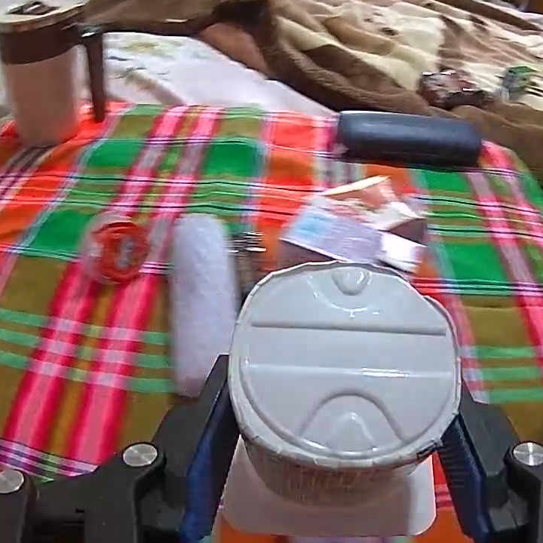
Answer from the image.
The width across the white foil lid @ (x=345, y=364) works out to five centimetres.
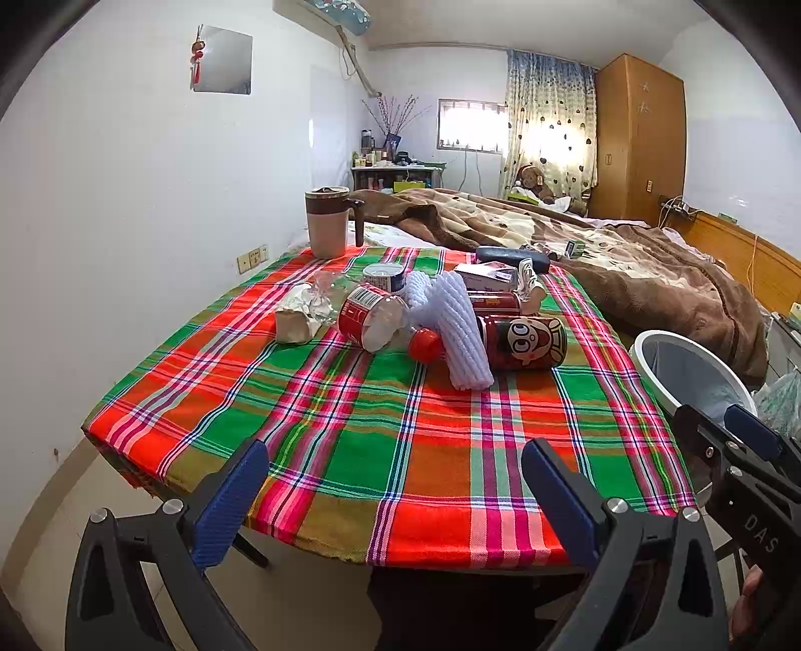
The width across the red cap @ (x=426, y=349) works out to three centimetres.
